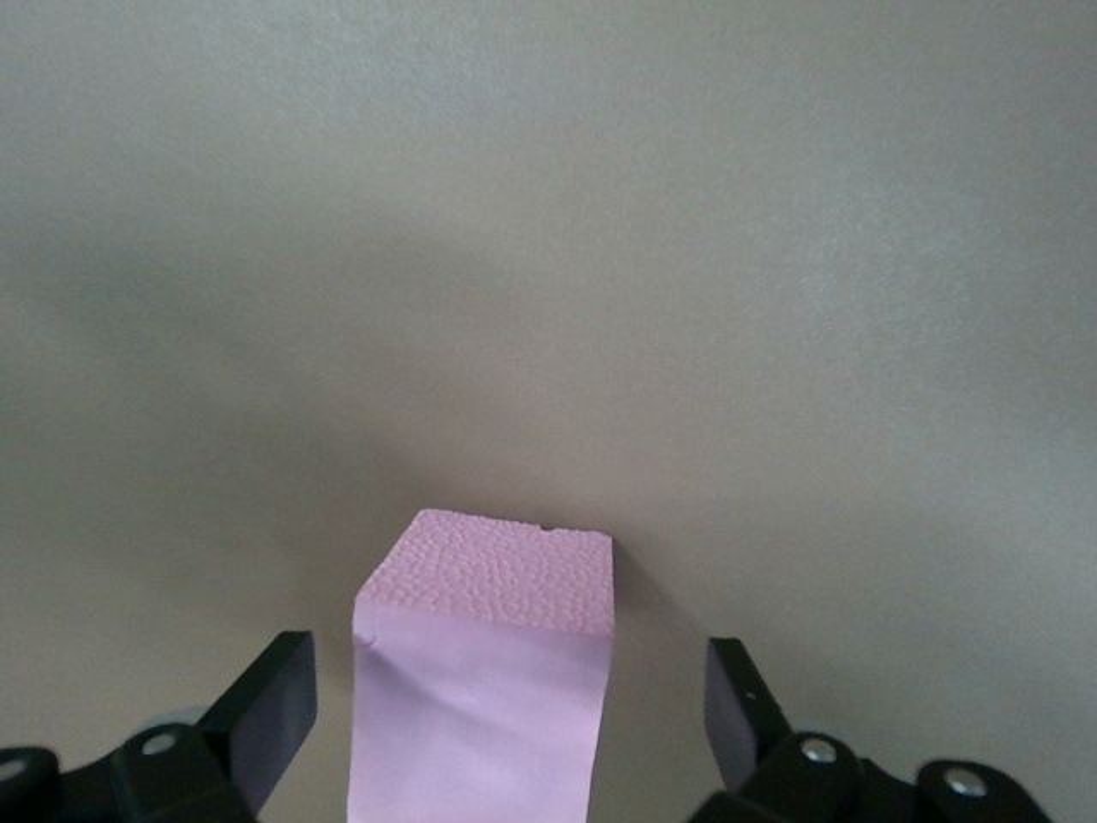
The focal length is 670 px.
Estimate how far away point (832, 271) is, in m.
0.18
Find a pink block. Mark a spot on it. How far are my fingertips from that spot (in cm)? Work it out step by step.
Where the fingertips would meet: pixel (512, 670), depth ≈ 16.4 cm
Pink block: pixel (485, 616), depth ≈ 14.6 cm
Forward = object depth − fingertip depth = 14.6 − 16.4 = -1.8 cm
Right of the fingertips ≈ -0.5 cm
Down from the fingertips ≈ -1.9 cm
Straight-line distance = √(forward² + right² + down²) = √((-1.8)² + (-0.5)² + (-1.9)²) = 2.7 cm
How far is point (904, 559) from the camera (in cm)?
19.6
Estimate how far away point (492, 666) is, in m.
0.15
